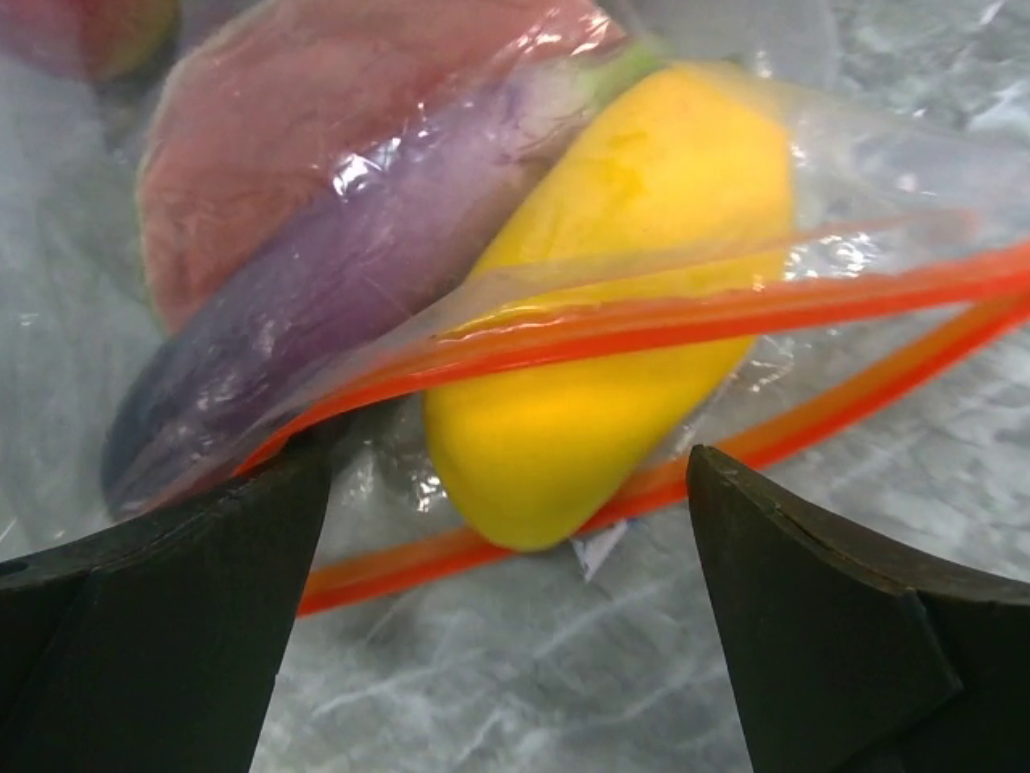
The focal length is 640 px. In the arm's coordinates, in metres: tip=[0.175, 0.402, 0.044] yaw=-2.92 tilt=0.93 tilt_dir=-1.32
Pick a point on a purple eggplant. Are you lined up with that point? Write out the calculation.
Purple eggplant: at (242, 337)
Spot straight below the gripper: (504, 462)
Error right in the image ≈ -0.057 m
Error up in the image ≈ 0.028 m
Image right, in the arm's axes = (cos(yaw), sin(yaw)) = (cos(-2.92), sin(-2.92)) = (-0.976, -0.220)
Image up, in the arm's axes = (-sin(yaw), cos(yaw)) = (0.220, -0.976)
Move = error right × image right + error up × image up = -0.057 × (-0.976, -0.220) + 0.028 × (0.220, -0.976) = (0.062, -0.015) m
Goal = tip + move = (0.175, 0.402) + (0.062, -0.015) = (0.237, 0.387) m
Length of the move = √(0.062² + (-0.015)²) = 0.064 m
Lined up (within 0.02 m)? 0.064 ≥ 0.02, so no
